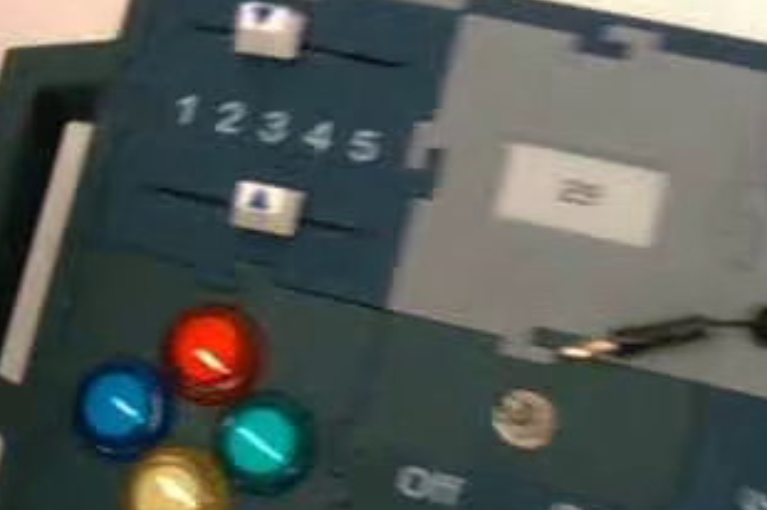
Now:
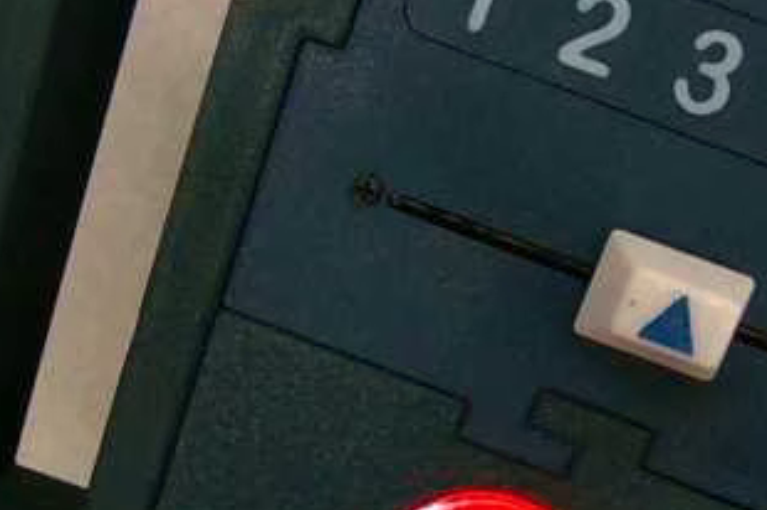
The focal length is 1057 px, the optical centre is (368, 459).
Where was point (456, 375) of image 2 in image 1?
[192, 255]
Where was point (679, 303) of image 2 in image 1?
[271, 202]
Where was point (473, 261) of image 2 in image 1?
[194, 208]
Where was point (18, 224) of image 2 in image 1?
[5, 224]
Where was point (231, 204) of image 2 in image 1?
[94, 200]
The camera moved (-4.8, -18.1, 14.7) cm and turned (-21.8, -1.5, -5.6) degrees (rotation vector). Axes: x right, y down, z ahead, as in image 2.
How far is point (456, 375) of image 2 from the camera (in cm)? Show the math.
In image 1: (192, 255)
Lens distortion: small
With the camera's turn undone = (192, 255) rotated by (21.8, 1.5, 5.6) degrees = (239, -237)
Parallax in y = -237 - 375 = -612 px
Pixels from centre = -237 - 459 = -696 px
Depth = (focal length * move down - pixels from centre * move ahead) / parallax = (1057 * (-18.1) - (-696) * 14.7) / (-612) = (-19131.7 - (-10231.2)) / (-612) = -8900.5 / (-612) = 14.5 cm
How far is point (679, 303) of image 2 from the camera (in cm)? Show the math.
In image 1: (271, 202)
Lens distortion: small
With the camera's turn undone = (271, 202) rotated by (21.8, 1.5, 5.6) degrees = (336, -302)
Parallax in y = -302 - 303 = -605 px
Pixels from centre = -302 - 459 = -761 px
Depth = (focal length * move down - pixels from centre * move ahead) / parallax = (1057 * (-18.1) - (-761) * 14.7) / (-605) = (-19131.7 - (-11186.7)) / (-605) = -7945 / (-605) = 13.1 cm
